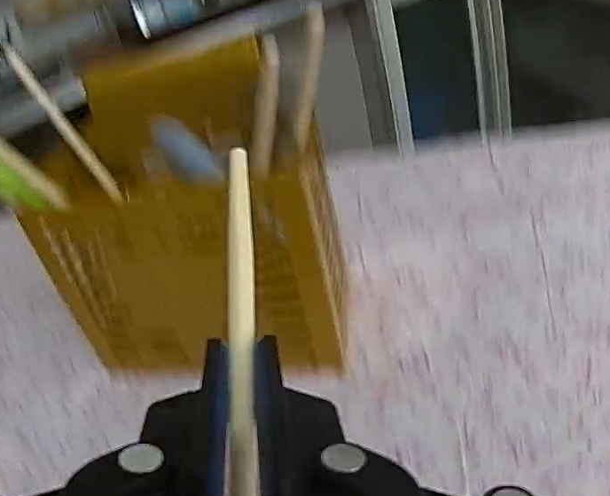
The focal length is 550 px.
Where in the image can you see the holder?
[201, 265]

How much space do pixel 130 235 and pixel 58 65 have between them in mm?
998

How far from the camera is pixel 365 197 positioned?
415 mm

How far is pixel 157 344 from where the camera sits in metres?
0.29

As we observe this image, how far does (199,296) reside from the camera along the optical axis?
0.27m

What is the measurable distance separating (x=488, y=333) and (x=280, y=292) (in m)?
0.12

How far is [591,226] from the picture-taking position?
33.2 cm

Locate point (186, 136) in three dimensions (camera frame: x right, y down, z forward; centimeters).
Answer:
(-5.0, -4.7, 22.3)

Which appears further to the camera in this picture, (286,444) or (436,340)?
(436,340)

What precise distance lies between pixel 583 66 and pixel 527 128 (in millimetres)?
285

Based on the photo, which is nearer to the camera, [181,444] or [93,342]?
[181,444]

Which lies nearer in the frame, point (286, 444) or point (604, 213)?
point (286, 444)

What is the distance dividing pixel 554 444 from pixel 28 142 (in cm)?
101.6

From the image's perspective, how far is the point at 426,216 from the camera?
14.95 inches

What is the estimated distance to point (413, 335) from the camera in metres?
0.30

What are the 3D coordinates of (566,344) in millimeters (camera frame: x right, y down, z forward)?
(143, 54, 270)

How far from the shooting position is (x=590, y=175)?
0.37m

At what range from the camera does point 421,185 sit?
0.41 meters
